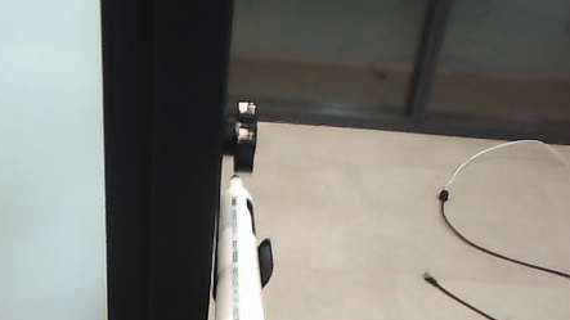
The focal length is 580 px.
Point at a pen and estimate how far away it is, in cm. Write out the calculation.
Position in the image: (241, 300)
Endpoints: (215, 304), (261, 304)
Size in the image = 261 - 215 = 46 px
True size ≈ 1.4 cm
Depth = focal length · true size / size in the image = 580 · 1.4 / 46 = 17.7 cm
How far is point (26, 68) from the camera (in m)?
0.169
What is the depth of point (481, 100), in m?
2.235
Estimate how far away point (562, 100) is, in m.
2.225
